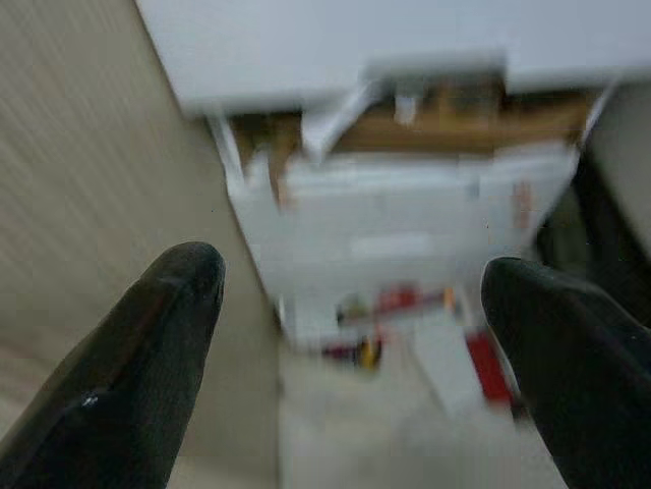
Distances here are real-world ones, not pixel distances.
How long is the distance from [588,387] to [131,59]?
0.939 ft

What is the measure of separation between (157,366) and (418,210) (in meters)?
0.45

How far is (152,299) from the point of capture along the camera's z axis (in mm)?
71

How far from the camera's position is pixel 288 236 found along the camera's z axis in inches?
20.25

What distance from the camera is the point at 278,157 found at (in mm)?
401

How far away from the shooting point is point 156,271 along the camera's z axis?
3.23 inches

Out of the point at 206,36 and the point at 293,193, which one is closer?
the point at 206,36

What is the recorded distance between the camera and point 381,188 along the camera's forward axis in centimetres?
44.9

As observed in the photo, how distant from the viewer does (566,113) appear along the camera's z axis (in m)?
0.39

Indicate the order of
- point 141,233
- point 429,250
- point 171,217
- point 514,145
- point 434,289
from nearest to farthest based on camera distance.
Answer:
1. point 141,233
2. point 171,217
3. point 514,145
4. point 429,250
5. point 434,289

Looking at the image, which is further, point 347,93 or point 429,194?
point 429,194

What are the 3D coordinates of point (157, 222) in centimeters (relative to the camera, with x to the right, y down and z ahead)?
(-11.8, -1.4, 28.2)

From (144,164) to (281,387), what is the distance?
0.61 meters

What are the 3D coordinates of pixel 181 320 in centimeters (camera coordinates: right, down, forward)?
(-2.7, 1.4, 7.4)

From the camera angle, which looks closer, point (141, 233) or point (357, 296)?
point (141, 233)

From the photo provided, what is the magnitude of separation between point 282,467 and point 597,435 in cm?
75.5

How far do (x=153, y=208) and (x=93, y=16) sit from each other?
0.11 m

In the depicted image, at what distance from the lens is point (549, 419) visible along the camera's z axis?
75 mm

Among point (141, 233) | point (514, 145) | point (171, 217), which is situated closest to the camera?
point (141, 233)

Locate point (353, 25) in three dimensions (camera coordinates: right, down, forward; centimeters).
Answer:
(1.6, -14.6, 27.6)

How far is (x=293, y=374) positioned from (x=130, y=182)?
24.39 inches

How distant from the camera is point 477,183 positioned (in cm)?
45.6

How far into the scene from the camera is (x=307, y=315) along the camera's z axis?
73.3 centimetres
